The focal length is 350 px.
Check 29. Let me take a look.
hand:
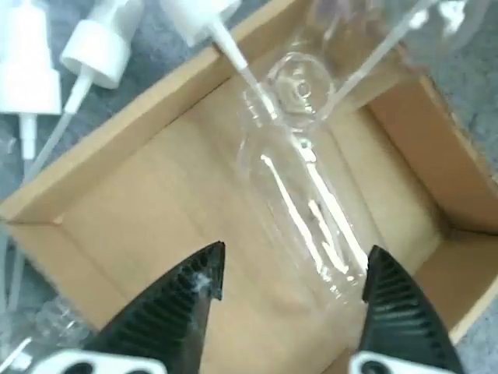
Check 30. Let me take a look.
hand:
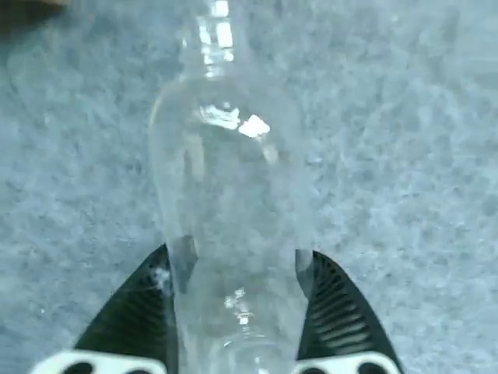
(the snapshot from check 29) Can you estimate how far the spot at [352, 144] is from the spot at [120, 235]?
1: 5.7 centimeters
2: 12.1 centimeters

2

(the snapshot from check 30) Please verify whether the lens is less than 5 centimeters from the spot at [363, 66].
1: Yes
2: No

2

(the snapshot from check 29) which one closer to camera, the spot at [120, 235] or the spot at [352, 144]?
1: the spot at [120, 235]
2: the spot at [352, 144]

1

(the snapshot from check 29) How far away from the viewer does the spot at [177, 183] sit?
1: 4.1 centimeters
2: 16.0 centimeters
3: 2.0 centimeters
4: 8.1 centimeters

2

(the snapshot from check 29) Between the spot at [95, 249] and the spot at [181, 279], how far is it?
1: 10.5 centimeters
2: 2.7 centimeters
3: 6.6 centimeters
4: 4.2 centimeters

3

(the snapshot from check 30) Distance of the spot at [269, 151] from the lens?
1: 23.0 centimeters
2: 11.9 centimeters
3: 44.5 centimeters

2

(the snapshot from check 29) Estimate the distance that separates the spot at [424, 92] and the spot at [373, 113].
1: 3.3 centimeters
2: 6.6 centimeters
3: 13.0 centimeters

1

